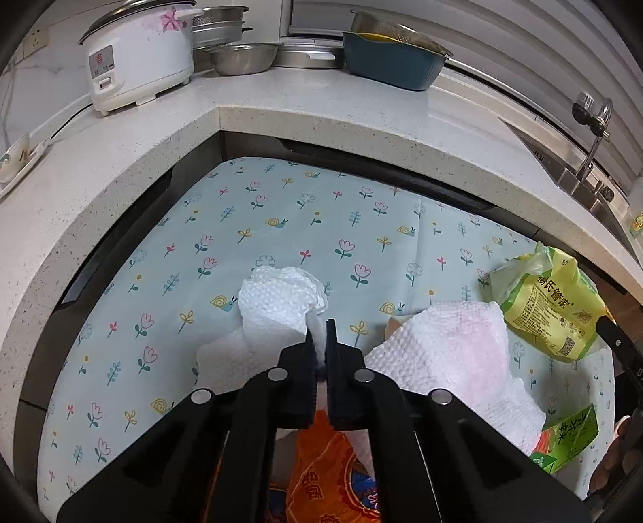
Q1. depth check: the surface at (x=495, y=241) vs the surface at (x=506, y=279), which is farther
[A] the surface at (x=506, y=279)
[B] the surface at (x=495, y=241)
A1. B

Q2. how about the surface at (x=435, y=406), is it farther than 0.11 metres from the camera
[A] Yes
[B] No
A2. B

Q3. Please compute the straight-line distance between the surface at (x=435, y=406) and the surface at (x=506, y=279).
[A] 0.195 metres
[B] 0.083 metres
[C] 0.054 metres
[D] 0.127 metres
A3. A

Q4. If you measured from the camera, would the surface at (x=415, y=191) or the surface at (x=333, y=288) be closer?
[A] the surface at (x=415, y=191)
[B] the surface at (x=333, y=288)
A4. B

Q5. Using depth, how far is the surface at (x=251, y=361) from the surface at (x=415, y=191)?
[A] 0.150 metres
[B] 0.278 metres
[C] 0.953 metres
[D] 0.515 metres
A5. B

Q6. Answer this for the image: the surface at (x=251, y=361) closer to the camera than the surface at (x=143, y=108)?
[A] Yes
[B] No
A6. A

Q7. How much is the distance from the surface at (x=495, y=241) to the surface at (x=143, y=108)?
[A] 0.378 metres
[B] 1.439 metres
[C] 0.590 metres
[D] 0.922 metres
A7. C

